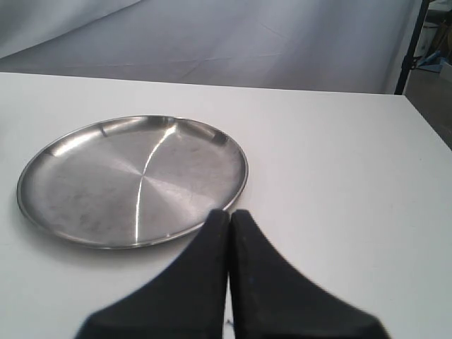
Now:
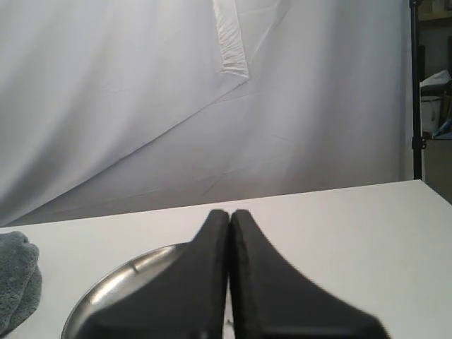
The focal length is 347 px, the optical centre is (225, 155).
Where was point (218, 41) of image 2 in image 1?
out of view
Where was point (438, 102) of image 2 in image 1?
[433, 31]
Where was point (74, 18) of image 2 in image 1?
out of view
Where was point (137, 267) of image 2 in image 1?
[105, 130]
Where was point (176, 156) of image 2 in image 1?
[157, 30]
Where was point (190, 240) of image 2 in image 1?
[163, 115]
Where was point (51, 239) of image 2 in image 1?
[11, 89]
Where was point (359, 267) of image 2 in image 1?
[328, 164]
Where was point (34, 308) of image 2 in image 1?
out of view
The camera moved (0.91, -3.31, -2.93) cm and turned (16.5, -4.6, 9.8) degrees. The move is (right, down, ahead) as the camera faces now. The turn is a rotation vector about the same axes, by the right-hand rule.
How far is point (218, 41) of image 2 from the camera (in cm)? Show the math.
Same point in image 1: out of view, so can't triangulate
Depth ≈ 106.0 cm
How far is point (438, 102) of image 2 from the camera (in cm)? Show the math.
Same point in image 1: (433, 31)
Lens distortion: small
With the camera's turn undone = (433, 31) rotated by (-16.5, 4.6, -9.8) degrees = (440, 98)
Disparity in y = 98 − 102 = -4 px, too small to triangulate
Depth ≈ 318.7 cm
